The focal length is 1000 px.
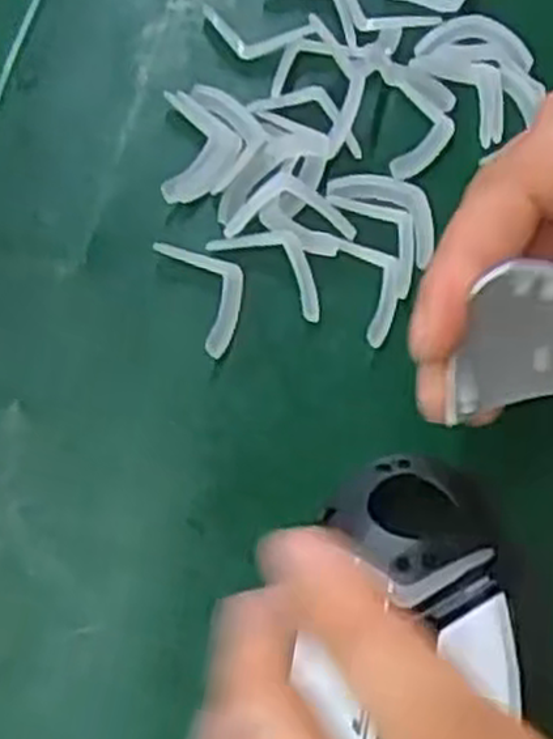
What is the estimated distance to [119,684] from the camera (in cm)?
29.6

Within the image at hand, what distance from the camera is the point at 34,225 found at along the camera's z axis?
1.173ft

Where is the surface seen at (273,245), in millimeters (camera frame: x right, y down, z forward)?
(-1, -44, 352)

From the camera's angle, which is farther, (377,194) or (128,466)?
(377,194)

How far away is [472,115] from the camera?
38.3 centimetres

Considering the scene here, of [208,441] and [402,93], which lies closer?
[208,441]

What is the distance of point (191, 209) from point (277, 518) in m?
0.115

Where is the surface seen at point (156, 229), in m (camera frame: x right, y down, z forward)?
(-0.043, -0.050, 0.356)

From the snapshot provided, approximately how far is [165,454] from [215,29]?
0.171 meters

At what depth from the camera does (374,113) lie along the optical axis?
378 mm

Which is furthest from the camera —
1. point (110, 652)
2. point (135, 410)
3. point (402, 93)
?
point (402, 93)

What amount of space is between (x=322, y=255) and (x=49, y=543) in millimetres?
134

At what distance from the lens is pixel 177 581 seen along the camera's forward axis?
0.310 metres

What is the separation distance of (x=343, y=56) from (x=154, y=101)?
0.076 metres

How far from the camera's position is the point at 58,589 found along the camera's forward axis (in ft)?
1.007

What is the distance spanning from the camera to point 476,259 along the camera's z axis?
25.0cm

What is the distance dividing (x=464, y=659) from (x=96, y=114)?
0.771ft

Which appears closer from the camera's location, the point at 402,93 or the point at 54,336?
the point at 54,336

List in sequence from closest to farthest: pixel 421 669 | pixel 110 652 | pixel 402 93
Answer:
pixel 421 669, pixel 110 652, pixel 402 93

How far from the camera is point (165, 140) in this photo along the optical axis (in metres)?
0.371

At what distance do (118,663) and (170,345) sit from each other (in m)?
0.101

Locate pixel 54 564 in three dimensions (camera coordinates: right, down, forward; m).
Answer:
(-0.068, 0.059, 0.310)

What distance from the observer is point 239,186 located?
0.360m
